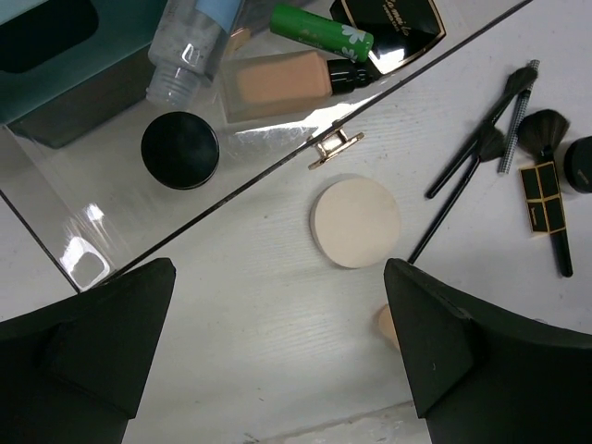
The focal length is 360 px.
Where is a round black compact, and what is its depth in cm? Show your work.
Pixel: (179, 142)
Opposite edges: (141, 150), (218, 150)
Span in the image = 218 - 141 = 77 px
Physical span: about 4.4 cm
Depth = focal length * physical span / span in the image = 360 * 4.4 / 77 = 20.6 cm
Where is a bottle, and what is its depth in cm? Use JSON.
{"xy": [191, 36], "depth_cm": 20.5}
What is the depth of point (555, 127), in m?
0.393
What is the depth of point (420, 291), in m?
0.111
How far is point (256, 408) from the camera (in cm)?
34.7
